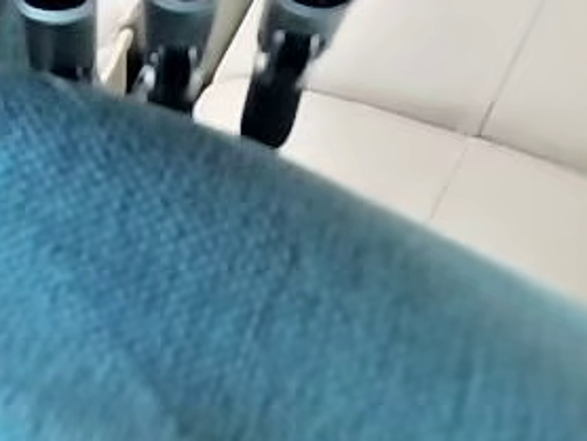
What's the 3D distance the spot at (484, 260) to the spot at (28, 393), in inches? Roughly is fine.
3

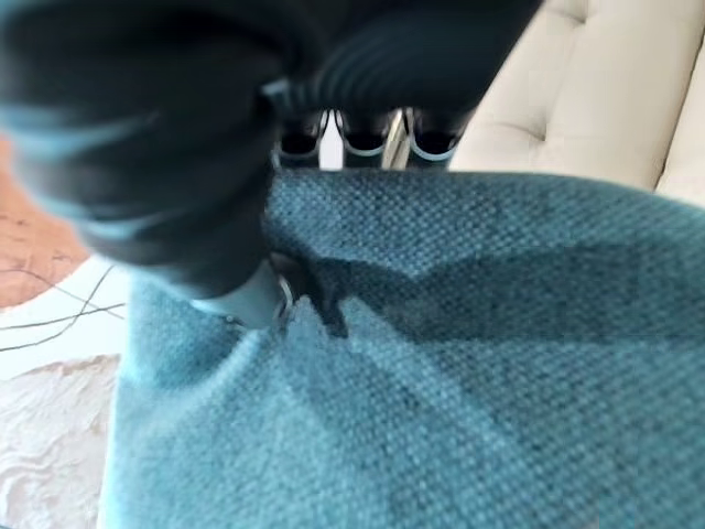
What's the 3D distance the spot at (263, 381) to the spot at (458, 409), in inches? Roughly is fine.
2

